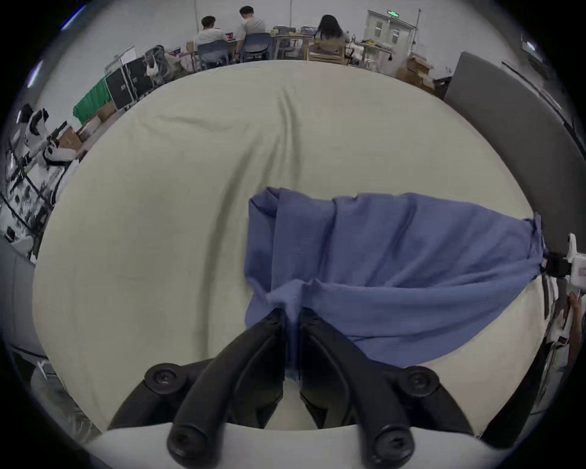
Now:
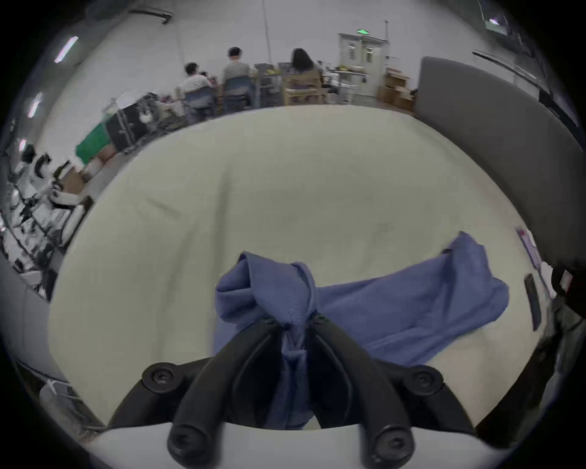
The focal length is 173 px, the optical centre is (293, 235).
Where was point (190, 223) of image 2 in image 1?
[245, 135]
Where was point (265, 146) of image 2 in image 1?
[319, 85]
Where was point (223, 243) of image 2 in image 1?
[308, 158]
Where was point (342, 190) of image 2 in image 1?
[419, 140]
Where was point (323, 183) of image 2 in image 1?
[400, 129]
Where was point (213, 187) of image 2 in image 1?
[269, 105]
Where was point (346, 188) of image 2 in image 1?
[422, 140]
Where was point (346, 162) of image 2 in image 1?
[411, 119]
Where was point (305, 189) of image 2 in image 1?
[385, 128]
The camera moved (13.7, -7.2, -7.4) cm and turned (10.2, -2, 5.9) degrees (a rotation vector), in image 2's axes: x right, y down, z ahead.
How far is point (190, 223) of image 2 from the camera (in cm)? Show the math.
Same point in image 1: (245, 135)
Lens distortion: too large to triangulate
Estimated depth ~ 31.6 cm
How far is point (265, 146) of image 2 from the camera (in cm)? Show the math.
Same point in image 1: (319, 85)
Lens distortion: too large to triangulate
Estimated depth ~ 50.6 cm
